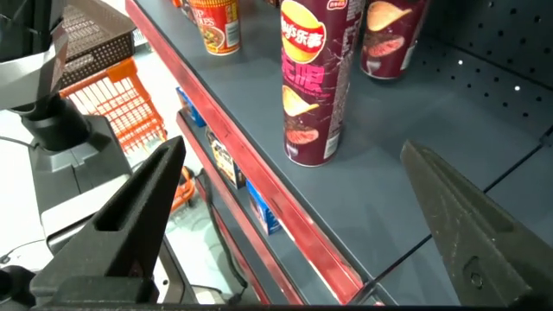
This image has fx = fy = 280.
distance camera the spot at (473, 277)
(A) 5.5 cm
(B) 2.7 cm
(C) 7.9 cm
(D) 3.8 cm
(C) 7.9 cm

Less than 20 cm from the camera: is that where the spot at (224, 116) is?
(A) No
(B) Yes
(A) No

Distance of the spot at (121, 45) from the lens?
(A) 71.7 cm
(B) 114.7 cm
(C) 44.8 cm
(A) 71.7 cm

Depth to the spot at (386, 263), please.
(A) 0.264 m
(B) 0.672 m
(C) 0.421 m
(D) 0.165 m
(A) 0.264 m

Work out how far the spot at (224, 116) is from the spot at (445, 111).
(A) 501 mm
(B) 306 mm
(B) 306 mm

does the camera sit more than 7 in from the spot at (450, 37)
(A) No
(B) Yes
(B) Yes

